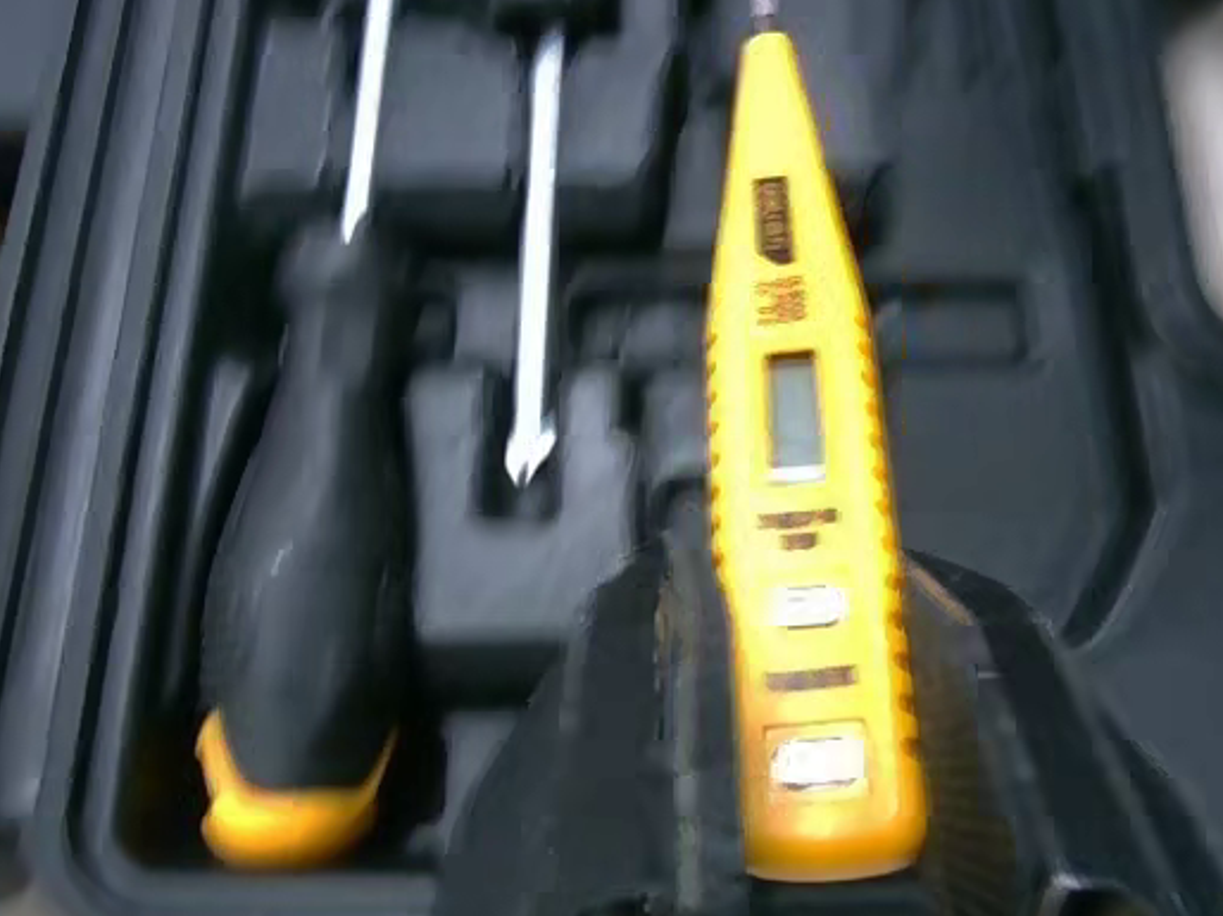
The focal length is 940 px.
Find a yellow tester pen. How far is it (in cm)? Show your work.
Location: (800, 455)
Endpoints: (710, 443), (880, 424)
Span in pixels = √((880 − 710)² + (443 − 424)²) = 171 px
True span ≈ 1.9 cm
Depth = focal length × true span / span in pixels = 940 × 1.9 / 171 = 10.4 cm
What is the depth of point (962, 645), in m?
0.07
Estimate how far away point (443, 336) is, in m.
0.14
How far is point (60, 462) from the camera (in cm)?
11.6
